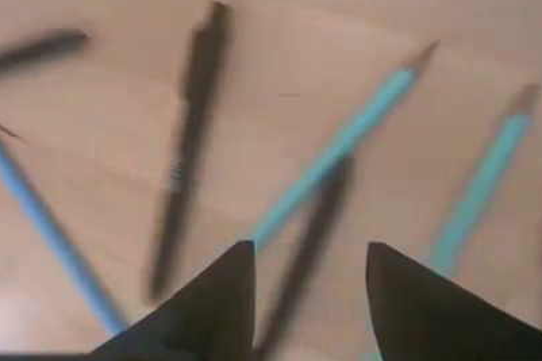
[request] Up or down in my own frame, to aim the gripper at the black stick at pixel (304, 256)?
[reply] down
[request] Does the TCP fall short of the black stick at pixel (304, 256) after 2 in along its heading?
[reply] yes
